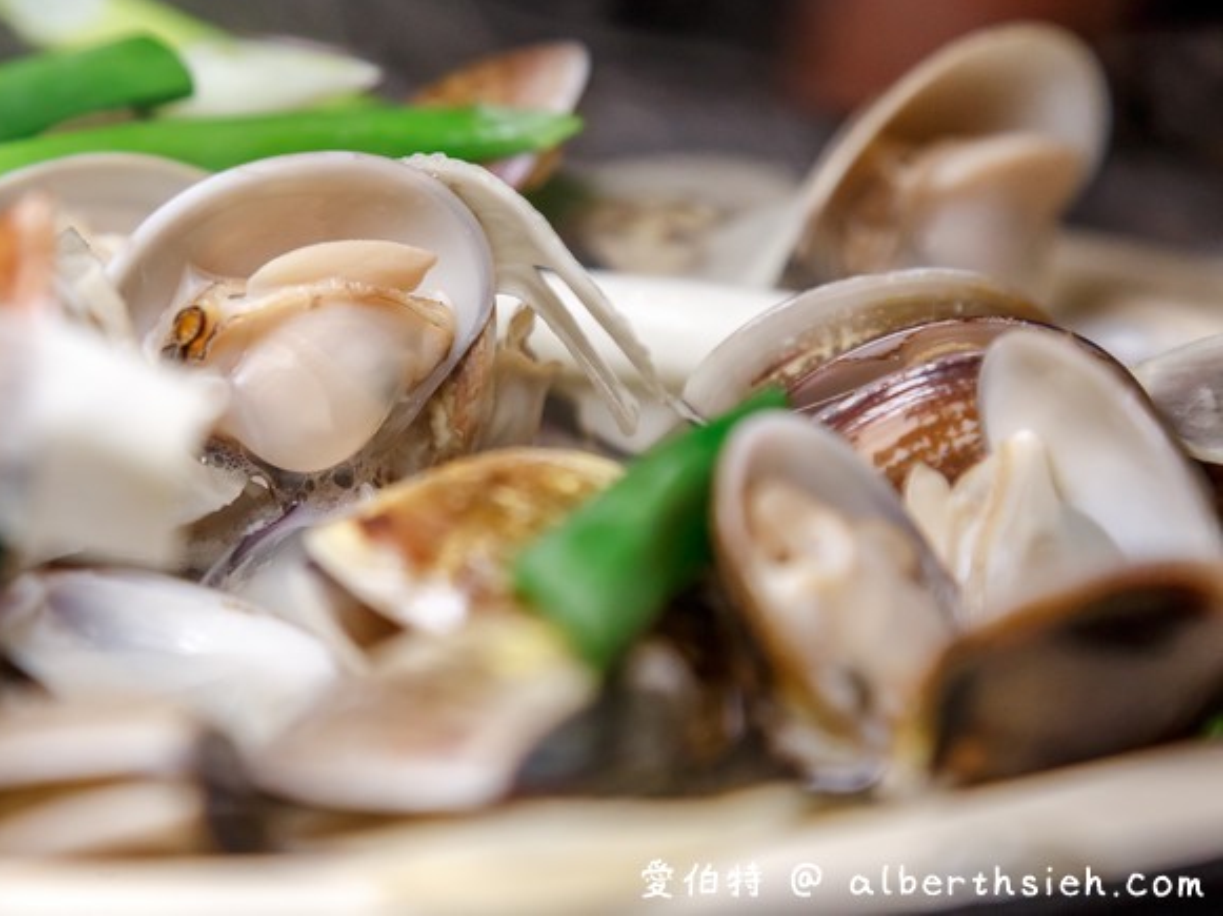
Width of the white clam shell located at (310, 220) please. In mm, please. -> 33 mm
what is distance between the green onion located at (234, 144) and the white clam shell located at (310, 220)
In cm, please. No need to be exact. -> 4 cm
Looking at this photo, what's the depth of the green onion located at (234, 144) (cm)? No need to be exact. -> 21 cm
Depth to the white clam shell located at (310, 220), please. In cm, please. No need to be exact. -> 18 cm
